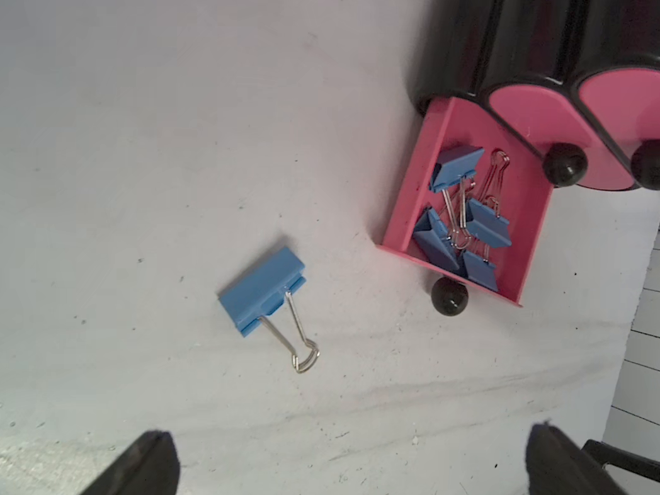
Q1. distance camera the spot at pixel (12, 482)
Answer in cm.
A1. 21cm

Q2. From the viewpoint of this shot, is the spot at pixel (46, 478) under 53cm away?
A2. yes

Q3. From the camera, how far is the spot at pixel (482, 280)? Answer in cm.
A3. 39cm

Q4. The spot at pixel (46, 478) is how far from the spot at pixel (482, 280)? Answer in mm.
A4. 336mm

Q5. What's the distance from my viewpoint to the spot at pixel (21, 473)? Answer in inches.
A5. 8in

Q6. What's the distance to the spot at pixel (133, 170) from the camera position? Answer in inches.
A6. 9in

